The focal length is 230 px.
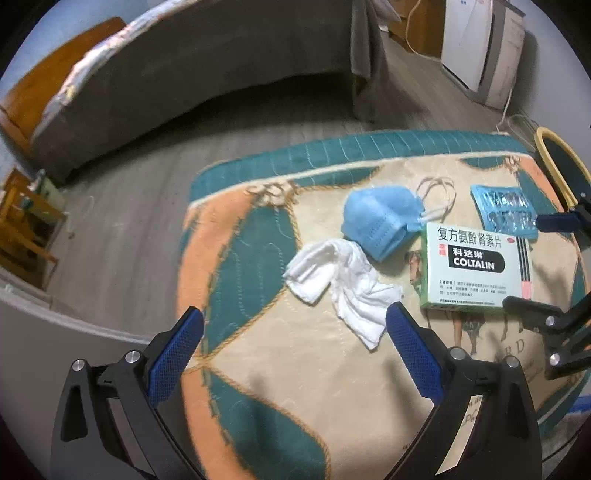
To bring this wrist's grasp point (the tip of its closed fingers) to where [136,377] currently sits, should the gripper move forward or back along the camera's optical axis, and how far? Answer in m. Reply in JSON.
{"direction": "back", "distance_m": 0.078}

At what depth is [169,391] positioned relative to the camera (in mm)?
64

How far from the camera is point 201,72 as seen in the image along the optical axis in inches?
20.07

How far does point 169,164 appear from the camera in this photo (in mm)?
661

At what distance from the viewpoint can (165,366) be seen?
66 mm

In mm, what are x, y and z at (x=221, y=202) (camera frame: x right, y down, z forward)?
(-76, -42, 221)

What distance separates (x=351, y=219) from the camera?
174 mm

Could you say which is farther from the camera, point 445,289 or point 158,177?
point 158,177

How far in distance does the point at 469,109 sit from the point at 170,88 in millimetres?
1134

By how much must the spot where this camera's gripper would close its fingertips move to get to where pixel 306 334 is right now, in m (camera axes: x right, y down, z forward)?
(0.008, 0.034, 0.033)

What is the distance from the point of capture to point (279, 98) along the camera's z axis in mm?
727

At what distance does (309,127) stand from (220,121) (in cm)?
34.7

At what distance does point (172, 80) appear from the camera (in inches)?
20.51

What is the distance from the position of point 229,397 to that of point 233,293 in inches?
3.51

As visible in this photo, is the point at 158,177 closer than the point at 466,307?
No

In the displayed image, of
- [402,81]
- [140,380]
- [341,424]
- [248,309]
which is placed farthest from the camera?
[402,81]

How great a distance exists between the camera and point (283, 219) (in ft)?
0.68

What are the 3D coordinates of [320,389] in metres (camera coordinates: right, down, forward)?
(0.018, 0.107, 0.143)

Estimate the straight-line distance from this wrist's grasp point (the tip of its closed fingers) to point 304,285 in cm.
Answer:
4.5

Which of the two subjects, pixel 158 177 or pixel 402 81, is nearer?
pixel 158 177

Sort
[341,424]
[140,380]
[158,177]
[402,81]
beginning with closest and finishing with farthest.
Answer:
[140,380] < [341,424] < [158,177] < [402,81]

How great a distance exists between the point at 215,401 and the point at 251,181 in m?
0.21

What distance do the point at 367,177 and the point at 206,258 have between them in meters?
0.17

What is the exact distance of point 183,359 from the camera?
0.08m

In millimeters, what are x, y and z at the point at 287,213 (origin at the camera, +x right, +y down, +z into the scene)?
(-8, -28, 209)

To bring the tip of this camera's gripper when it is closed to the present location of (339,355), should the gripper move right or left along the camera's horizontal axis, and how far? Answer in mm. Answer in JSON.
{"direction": "right", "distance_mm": 32}

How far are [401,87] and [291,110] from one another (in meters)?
0.48
